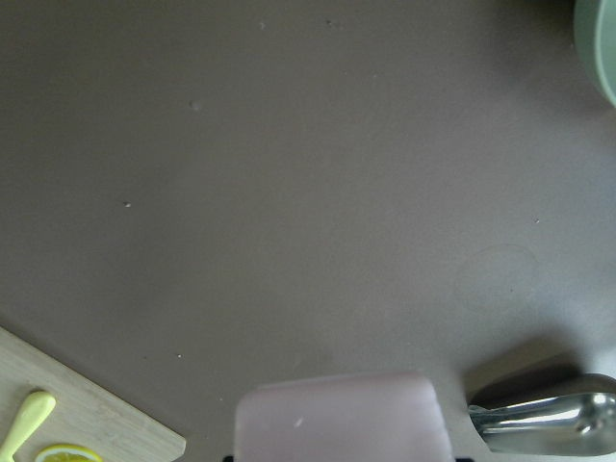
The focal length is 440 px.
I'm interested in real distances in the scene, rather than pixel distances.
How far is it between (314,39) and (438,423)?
23.4 centimetres

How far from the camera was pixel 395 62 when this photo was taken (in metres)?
0.29

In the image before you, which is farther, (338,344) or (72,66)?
(338,344)

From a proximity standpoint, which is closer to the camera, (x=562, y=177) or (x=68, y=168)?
(x=68, y=168)

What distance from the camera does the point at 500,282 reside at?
14.41 inches

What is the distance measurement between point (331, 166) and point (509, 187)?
0.13m

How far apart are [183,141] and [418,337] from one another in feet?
0.82

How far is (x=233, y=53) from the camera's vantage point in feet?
0.92

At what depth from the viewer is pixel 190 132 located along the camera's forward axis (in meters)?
0.30

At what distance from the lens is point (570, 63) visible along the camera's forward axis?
0.963 ft

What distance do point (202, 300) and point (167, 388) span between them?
9.9cm

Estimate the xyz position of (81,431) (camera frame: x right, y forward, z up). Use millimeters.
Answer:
(-209, 407, -186)

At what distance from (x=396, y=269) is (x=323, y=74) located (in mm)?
160

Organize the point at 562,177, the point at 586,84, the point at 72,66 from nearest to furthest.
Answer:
the point at 72,66 → the point at 586,84 → the point at 562,177

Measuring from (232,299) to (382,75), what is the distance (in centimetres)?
20.3

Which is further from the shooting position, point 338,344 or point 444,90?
point 338,344

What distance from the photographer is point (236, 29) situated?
0.27 m

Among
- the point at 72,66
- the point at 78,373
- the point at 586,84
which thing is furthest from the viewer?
the point at 78,373

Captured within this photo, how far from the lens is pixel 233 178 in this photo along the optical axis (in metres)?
0.31

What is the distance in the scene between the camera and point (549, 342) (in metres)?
0.40

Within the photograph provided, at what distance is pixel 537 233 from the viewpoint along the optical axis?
348mm

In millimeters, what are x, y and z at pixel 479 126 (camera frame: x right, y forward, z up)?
(118, 309, 71)

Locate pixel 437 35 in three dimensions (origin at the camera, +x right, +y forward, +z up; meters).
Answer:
(0.081, 0.282, 0.123)
